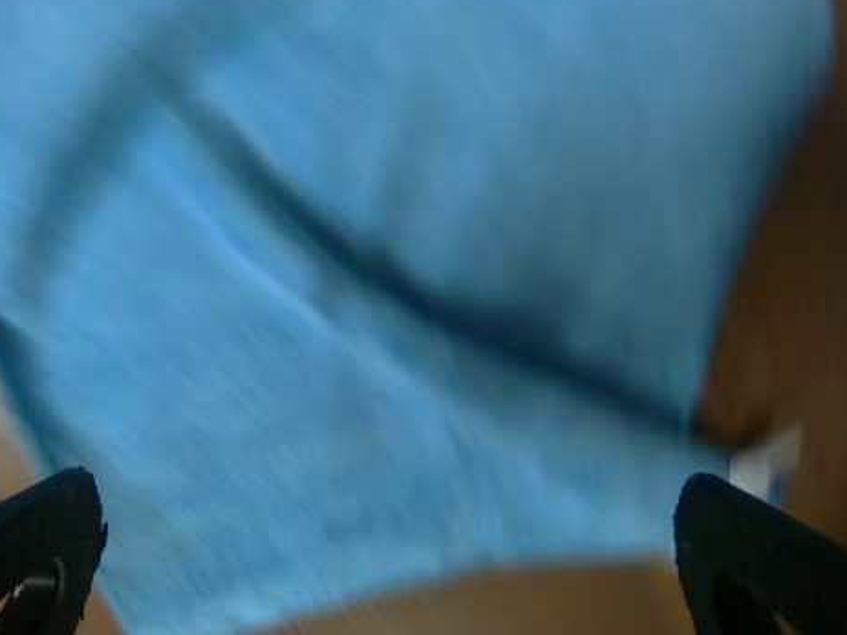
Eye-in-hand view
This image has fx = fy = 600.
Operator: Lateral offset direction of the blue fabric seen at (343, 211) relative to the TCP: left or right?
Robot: Left.
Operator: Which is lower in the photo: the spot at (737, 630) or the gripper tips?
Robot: The spot at (737, 630).
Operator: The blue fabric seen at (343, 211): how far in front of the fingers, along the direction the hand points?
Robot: About 0.131 metres.
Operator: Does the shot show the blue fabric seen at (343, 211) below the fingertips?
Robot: No.
